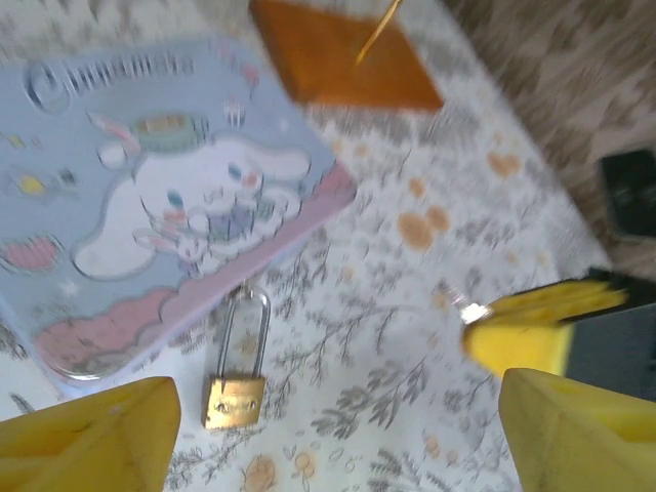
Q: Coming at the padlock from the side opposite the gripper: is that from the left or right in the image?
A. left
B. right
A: A.
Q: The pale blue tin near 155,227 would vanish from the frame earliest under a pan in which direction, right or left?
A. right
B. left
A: A.
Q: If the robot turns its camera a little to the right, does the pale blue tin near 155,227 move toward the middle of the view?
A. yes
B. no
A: B.
